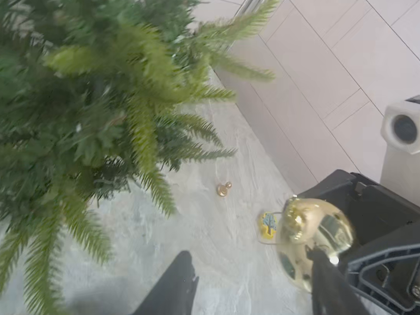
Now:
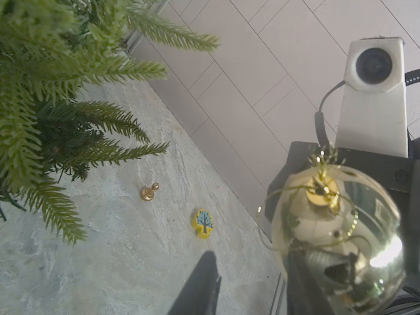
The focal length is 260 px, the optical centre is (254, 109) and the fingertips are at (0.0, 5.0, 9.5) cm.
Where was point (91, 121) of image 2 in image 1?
[184, 128]
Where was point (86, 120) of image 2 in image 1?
[181, 127]
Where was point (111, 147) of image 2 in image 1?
[196, 149]
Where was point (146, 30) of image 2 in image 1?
[224, 65]
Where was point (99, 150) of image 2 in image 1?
[188, 150]
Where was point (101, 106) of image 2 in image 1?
[191, 117]
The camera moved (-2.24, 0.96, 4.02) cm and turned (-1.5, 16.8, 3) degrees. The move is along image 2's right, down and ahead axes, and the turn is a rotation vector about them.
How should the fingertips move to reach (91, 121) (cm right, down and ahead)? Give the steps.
In image 1: (184, 128)
Lens distortion: small
With the camera's turn undone = (184, 128) rotated by (1.5, -16.8, -3) degrees = (94, 130)
Shift in y = 130 - 121 = 9 px, too small to triangulate
Estimated depth: about 20.8 cm
Right of the camera: about -13.0 cm
Down from the camera: about 0.8 cm
From the fingertips = (right, down, depth) - fingertips = (-13.0, 0.8, 20.8) - (0.0, 5.0, 9.5) = (-13.0, -4.2, 11.3) cm
Between the fingers? no
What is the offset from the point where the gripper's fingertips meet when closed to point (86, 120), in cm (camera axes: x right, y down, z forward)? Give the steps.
In image 1: (181, 127)
Lens distortion: small
With the camera's turn undone = (181, 127) rotated by (1.5, -16.8, -3) degrees = (90, 129)
Shift in y = 129 - 120 = 9 px, too small to triangulate
Estimated depth: about 20.4 cm
Right of the camera = (x - centre x) * depth / focal length = (86 - 254) * 20.4 / 260 = -13.2 cm
Down from the camera = (y - centre y) * depth / focal length = (120 - 109) * 20.4 / 260 = 0.9 cm
From the fingertips = (right, down, depth) - fingertips = (-13.2, 0.9, 20.4) - (0.0, 5.0, 9.5) = (-13.2, -4.1, 10.9) cm
Between the fingers? no
